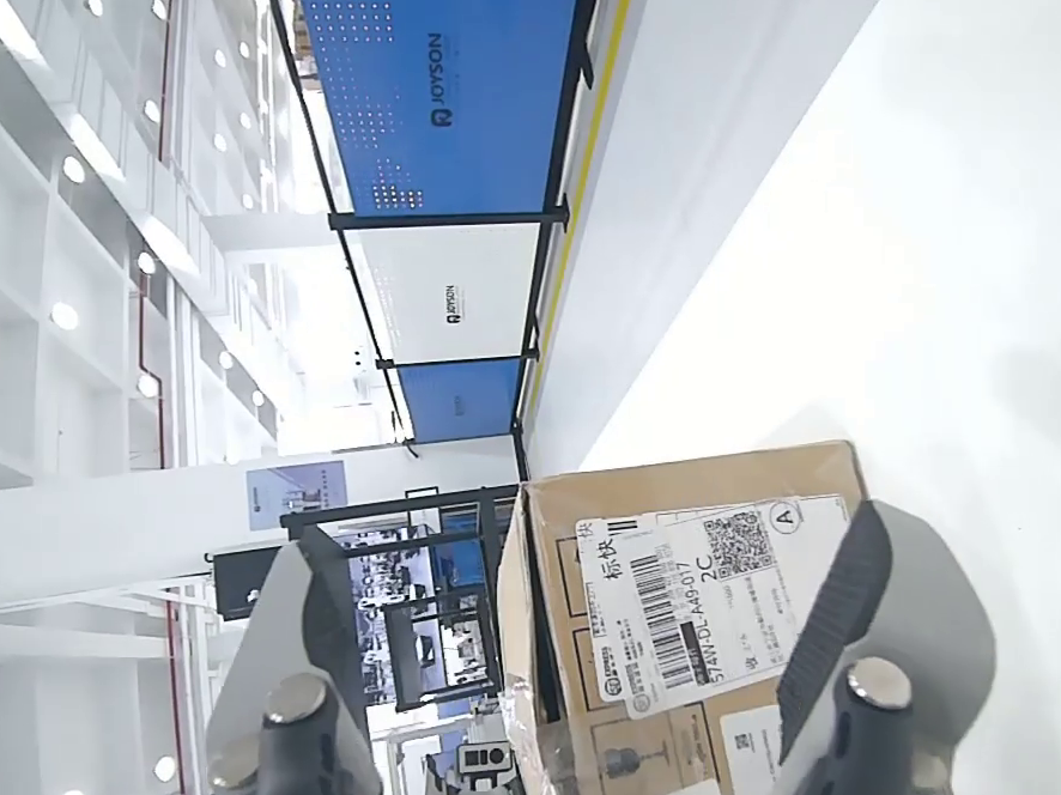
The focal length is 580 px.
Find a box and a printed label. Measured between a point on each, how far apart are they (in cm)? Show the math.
Box: pixel (650, 782), depth ≈ 21.1 cm
Printed label: pixel (698, 601), depth ≈ 22.5 cm
Gap across the image ≈ 6.6 cm
Depth gap = 22.5 - 21.1 = 1.4 cm
Total distance = √(gap across the image² + depth gap²) = √(6.6² + 1.4²) = 6.7 cm
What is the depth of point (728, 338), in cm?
39.1
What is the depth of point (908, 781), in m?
0.068
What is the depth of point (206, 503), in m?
3.656
